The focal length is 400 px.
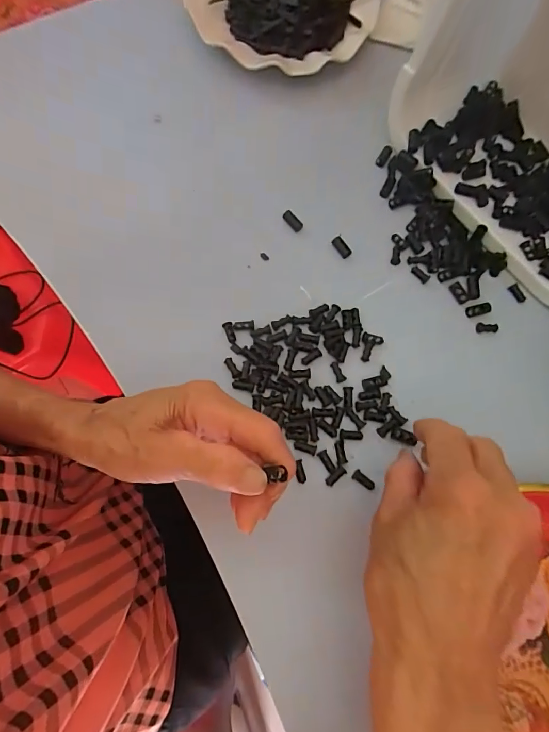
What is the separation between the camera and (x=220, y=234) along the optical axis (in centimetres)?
58.5

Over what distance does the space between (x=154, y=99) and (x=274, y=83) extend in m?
0.144

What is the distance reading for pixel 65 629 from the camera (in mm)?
238

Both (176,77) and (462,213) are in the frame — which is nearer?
(462,213)

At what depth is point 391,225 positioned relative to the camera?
1.135 feet

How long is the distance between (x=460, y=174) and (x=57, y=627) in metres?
0.451

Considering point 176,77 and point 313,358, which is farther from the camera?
point 176,77

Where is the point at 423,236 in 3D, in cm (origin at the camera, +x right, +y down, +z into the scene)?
(12.6, -10.9, 33.9)

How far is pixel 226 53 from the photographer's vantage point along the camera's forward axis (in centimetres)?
37.1

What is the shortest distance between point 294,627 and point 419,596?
13.9cm

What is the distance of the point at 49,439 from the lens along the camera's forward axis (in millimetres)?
238

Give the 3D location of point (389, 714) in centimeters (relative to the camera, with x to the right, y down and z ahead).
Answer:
(4.5, 13.7, 15.1)

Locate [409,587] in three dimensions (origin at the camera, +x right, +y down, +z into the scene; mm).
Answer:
(57, 95, 166)

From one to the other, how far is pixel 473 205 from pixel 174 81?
1.065 feet

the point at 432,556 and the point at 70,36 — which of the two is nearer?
the point at 432,556

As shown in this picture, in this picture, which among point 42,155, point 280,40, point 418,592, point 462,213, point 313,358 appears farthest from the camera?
point 42,155

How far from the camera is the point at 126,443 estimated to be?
0.205 meters

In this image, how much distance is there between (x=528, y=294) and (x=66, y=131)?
1.723 ft

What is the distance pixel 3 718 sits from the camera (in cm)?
17.5

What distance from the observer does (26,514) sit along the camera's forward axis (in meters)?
0.238

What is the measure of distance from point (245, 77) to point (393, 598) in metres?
0.440

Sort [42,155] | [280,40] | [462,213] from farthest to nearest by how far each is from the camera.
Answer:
[42,155] → [280,40] → [462,213]

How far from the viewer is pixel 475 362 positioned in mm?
312
